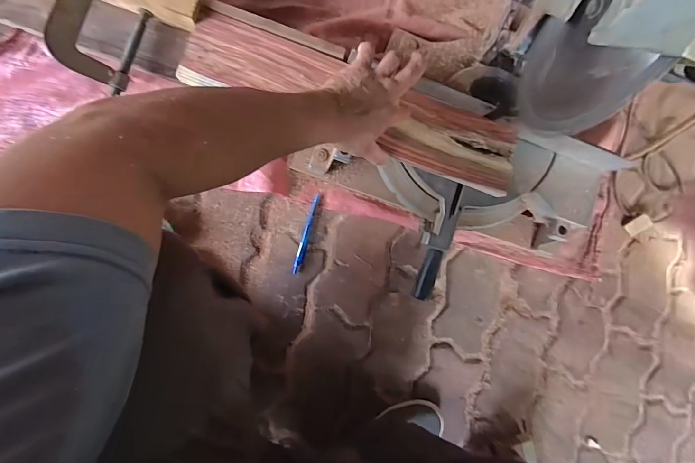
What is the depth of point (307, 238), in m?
0.600
